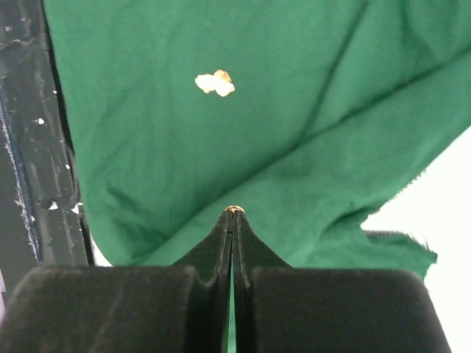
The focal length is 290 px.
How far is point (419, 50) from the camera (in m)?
0.219
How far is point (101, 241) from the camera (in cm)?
28.8
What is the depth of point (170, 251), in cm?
23.8
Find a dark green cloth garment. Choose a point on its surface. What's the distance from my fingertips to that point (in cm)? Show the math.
Where the fingertips would meet: at (233, 217), depth ≈ 14.9 cm
Dark green cloth garment: at (350, 95), depth ≈ 23.3 cm
Forward = object depth − fingertip depth = 23.3 − 14.9 = 8.4 cm
Right of the fingertips ≈ 9.5 cm
Down from the fingertips ≈ -8.7 cm
Total distance = √(forward² + right² + down²) = √(8.4² + 9.5² + (-8.7)²) = 15.4 cm
